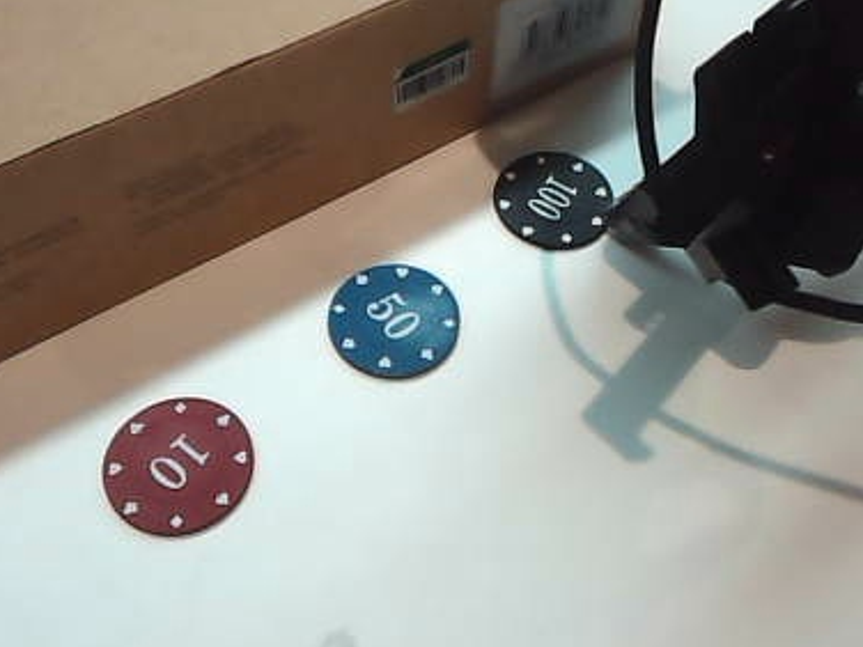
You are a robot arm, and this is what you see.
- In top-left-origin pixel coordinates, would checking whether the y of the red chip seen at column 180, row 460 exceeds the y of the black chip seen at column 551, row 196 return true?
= yes
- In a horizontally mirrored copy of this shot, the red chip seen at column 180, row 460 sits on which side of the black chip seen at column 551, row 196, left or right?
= right
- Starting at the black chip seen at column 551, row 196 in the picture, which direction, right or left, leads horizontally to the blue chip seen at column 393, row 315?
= left
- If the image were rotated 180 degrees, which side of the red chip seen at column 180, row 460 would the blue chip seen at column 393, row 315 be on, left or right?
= left
